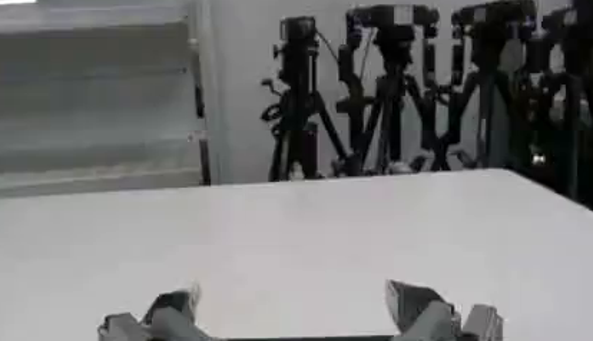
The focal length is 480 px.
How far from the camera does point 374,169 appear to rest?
128.5 cm

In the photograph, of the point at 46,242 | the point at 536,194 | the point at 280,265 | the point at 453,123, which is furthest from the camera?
the point at 453,123

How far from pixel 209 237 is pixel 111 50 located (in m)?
1.035

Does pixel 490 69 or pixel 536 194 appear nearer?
pixel 536 194

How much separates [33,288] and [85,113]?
1.078m

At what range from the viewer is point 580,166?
1.314 metres

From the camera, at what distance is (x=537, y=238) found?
0.476m

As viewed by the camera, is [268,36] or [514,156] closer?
[514,156]

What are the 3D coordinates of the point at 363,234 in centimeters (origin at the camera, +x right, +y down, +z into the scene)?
(7.1, 6.9, 51.3)

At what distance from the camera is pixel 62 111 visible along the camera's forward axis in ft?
4.531

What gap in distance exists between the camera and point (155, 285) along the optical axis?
41.5 cm

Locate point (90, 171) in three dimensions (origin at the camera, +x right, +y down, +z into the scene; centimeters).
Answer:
(-50.1, 0.2, 114.1)

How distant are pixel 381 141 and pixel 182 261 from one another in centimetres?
89.8

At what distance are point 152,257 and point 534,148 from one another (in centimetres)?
114.9

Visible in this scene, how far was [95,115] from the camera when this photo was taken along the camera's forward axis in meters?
1.397

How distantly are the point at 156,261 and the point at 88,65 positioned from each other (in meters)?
1.082

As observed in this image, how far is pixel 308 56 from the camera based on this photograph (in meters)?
1.075

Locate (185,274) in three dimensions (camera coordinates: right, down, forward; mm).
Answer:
(-104, 97, 437)

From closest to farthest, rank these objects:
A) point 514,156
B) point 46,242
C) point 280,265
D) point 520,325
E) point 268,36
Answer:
1. point 520,325
2. point 280,265
3. point 46,242
4. point 514,156
5. point 268,36

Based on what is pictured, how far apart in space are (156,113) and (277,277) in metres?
1.103

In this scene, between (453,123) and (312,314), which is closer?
(312,314)

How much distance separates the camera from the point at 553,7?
68.95 inches

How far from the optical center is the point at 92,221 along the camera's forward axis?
600 millimetres
